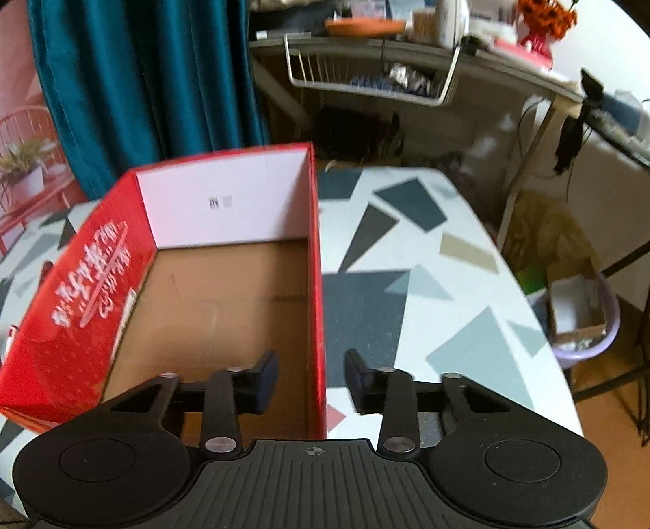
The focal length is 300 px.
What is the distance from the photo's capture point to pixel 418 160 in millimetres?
1048

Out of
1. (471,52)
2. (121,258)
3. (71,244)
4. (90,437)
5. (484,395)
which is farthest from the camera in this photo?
(471,52)

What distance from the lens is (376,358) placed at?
0.256m

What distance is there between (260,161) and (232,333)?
167mm

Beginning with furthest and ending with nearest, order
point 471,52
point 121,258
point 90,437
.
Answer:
point 471,52
point 121,258
point 90,437

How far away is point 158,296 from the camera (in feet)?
0.942

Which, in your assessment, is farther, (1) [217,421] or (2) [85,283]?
(2) [85,283]

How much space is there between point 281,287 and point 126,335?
0.161 m

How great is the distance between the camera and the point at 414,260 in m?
0.346

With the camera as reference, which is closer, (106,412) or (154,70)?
(106,412)

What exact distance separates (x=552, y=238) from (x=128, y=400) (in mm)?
1012

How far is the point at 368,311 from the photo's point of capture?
0.297 m

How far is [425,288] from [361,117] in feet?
2.528

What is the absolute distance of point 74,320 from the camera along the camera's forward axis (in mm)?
179

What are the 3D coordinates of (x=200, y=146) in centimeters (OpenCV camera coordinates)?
(-21.6, -26.7, 53.8)

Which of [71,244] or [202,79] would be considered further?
[202,79]

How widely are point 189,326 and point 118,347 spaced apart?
7.6 cm

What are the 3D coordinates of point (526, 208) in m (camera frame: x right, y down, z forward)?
(0.698, -0.226, 0.765)

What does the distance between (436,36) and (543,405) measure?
1.979 ft

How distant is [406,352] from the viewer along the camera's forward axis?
0.849 ft

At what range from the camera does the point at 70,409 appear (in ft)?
0.510

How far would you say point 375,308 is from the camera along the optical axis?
0.299m

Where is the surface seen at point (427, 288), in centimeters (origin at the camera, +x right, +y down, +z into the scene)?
(13.1, 0.9, 31.4)
